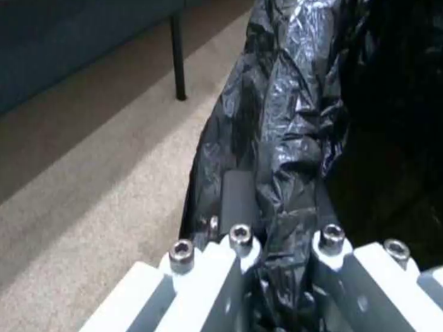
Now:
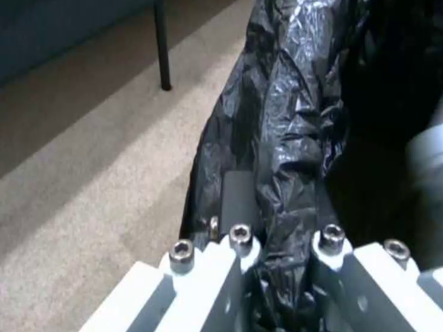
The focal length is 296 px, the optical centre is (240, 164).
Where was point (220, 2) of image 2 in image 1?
[233, 12]
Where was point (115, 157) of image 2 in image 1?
[133, 166]
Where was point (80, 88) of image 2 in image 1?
[98, 98]
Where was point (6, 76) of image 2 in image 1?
[33, 89]
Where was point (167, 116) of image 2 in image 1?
[183, 126]
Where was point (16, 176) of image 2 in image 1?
[38, 185]
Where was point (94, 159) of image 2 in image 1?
[113, 169]
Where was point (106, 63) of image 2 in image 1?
[122, 74]
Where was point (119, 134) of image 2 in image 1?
[137, 144]
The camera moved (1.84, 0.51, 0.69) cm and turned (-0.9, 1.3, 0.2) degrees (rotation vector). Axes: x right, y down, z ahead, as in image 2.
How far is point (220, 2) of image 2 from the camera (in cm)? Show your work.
Same point in image 1: (233, 12)
Lens distortion: small, but non-square pixels can throw off triangulation
Depth by eye: about 113.8 cm
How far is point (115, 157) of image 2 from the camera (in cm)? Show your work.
Same point in image 1: (133, 166)
Lens distortion: small
With the camera's turn undone = (133, 166) rotated by (0.9, -1.3, -0.2) degrees = (125, 162)
Shift in x = 125 - 115 = 10 px
Pixels from centre = 125 - 240 = -115 px
Depth = (focal length * move right - pixels from centre * move ahead) / shift = (296 * 1.84 - (-115) * 0.69) / 10 = (544.64 - (-79.35)) / 10 = 623.99 / 10 = 62.4 cm
